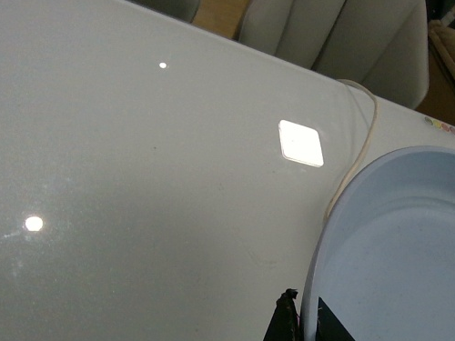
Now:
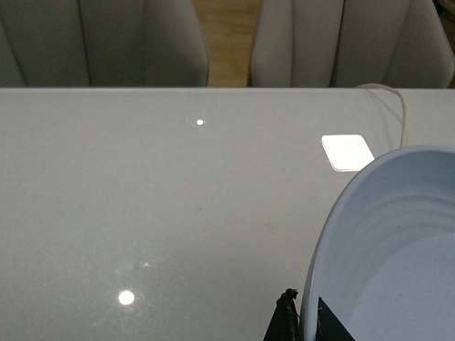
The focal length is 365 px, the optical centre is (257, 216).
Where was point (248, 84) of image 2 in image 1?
[235, 36]
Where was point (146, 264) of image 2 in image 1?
[79, 187]
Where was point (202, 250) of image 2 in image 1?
[145, 190]
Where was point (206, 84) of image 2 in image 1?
[191, 20]
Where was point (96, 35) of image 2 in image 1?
out of view
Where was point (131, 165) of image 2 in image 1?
[88, 78]
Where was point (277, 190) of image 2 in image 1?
[236, 153]
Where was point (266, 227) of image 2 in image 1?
[216, 186]
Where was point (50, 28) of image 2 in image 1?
out of view
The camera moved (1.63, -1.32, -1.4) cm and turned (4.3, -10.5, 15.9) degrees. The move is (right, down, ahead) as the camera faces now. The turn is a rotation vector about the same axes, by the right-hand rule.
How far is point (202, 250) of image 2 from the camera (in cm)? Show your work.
Match in image 1: (145, 190)
Lens distortion: small
With the camera's turn undone = (145, 190) rotated by (-4.3, 10.5, -15.9) degrees = (215, 239)
Disparity in x = 215 - 202 = 13 px
Pixels from centre = 215 - 257 = -42 px
Depth = (focal length × move right - pixels from centre × move ahead) / disparity = (365 × 1.63 - (-42) × (-1.4)) / 13 = (594.95 - 58.8) / 13 = 536.15 / 13 = 41.2 cm
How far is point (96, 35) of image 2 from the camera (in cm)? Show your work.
Match in image 1: out of view, so can't triangulate
Estimated depth ≈ 70.6 cm
